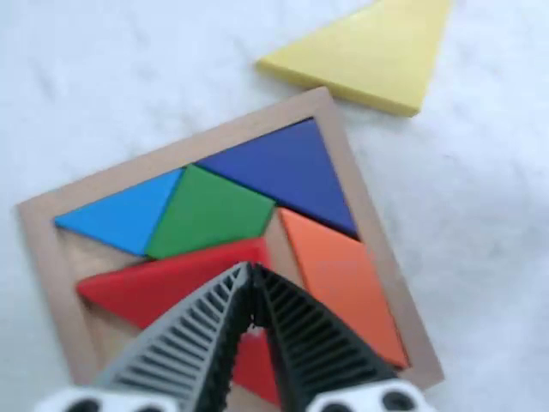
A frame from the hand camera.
Measured in 3D, the distance from the spot at (148, 293) to the spot at (177, 379) is 0.057 m.
Measured from the camera, the spot at (148, 293) is 0.133 m away.
The spot at (377, 47) lies at a distance from the spot at (74, 367) of about 0.168 m.
Along the camera's viewing axis, the spot at (414, 285) is 0.152 m out.
